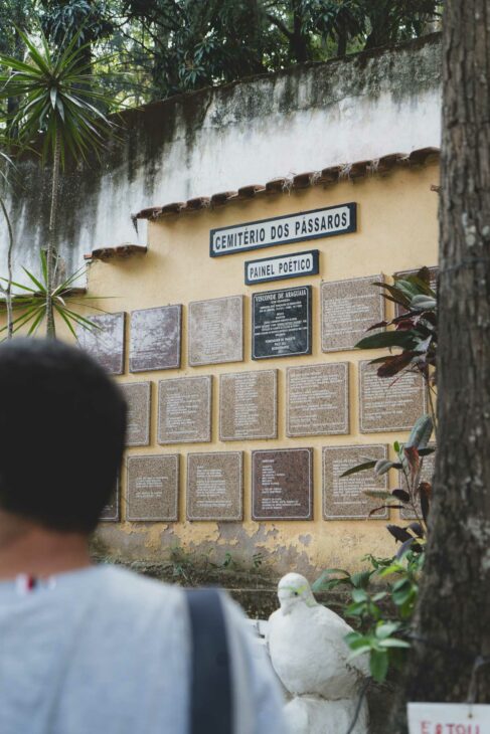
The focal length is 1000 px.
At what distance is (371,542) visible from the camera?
20.3 ft

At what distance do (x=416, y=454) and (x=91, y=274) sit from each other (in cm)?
402

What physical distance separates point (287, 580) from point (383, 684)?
0.79 meters

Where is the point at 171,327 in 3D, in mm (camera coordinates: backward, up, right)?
(-7383, 294, -543)

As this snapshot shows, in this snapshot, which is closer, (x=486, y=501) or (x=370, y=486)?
(x=486, y=501)

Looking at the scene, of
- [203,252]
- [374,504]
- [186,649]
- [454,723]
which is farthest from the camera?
[203,252]

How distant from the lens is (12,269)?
881 cm

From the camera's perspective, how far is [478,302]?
2.57 meters

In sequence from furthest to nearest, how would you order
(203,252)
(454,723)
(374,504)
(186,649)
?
1. (203,252)
2. (374,504)
3. (454,723)
4. (186,649)

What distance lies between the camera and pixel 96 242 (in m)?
8.24

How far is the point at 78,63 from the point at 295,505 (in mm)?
6619

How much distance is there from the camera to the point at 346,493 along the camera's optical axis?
6328 millimetres

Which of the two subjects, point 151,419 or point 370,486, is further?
point 151,419

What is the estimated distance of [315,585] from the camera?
4.13m

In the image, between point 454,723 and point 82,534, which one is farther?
point 454,723

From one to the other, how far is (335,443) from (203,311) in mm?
1491

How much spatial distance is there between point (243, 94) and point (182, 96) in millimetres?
604

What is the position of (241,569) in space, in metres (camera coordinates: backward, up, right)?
(-6.66, -1.35, -0.02)

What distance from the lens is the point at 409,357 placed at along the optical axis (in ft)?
15.1

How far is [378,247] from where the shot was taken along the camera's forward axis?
256 inches

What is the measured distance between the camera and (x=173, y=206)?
291 inches

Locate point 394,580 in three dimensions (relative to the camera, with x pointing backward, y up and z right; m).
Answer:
(-5.80, -1.24, 0.87)

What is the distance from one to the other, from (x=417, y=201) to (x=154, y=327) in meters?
2.22
